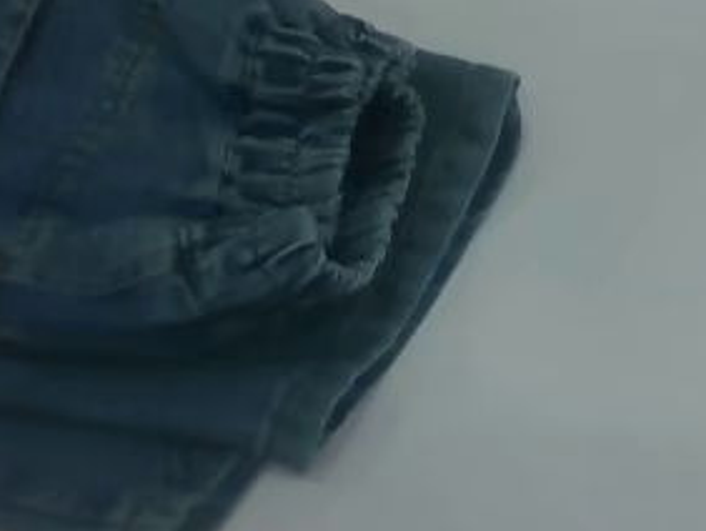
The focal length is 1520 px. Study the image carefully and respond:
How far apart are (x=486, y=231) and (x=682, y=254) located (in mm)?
72

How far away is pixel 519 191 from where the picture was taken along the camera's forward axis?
0.568m

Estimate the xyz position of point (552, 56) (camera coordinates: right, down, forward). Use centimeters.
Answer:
(8.1, -8.5, 61.3)

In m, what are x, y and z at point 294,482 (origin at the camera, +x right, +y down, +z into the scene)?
(-0.019, 0.070, 0.498)

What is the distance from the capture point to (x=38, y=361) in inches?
20.32

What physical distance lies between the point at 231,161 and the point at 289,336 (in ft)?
0.271

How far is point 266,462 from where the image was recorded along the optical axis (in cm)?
49.8

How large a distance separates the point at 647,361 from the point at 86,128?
225mm

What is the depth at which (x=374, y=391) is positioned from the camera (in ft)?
1.694

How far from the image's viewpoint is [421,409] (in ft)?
1.677

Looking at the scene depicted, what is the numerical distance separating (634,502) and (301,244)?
137mm

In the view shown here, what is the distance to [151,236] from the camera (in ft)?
1.687

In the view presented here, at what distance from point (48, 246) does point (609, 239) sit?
197 millimetres

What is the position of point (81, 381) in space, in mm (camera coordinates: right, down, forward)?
(-89, 38, 511)

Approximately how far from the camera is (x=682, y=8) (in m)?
0.622

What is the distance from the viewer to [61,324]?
0.509 m

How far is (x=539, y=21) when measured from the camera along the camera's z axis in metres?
0.627

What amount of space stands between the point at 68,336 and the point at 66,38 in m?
0.139
